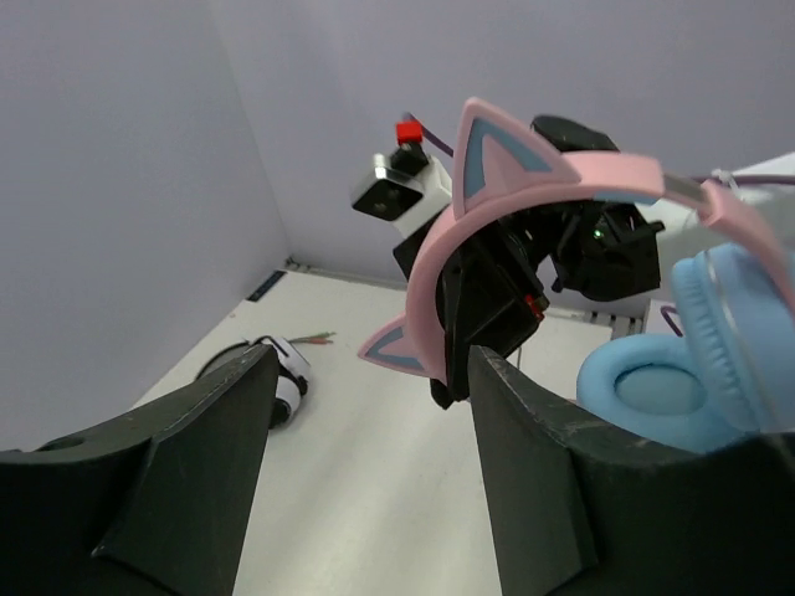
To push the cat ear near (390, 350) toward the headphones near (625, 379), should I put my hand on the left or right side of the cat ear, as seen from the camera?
left

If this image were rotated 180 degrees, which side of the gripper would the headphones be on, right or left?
left

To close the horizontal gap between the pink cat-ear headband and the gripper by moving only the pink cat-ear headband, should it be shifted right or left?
left

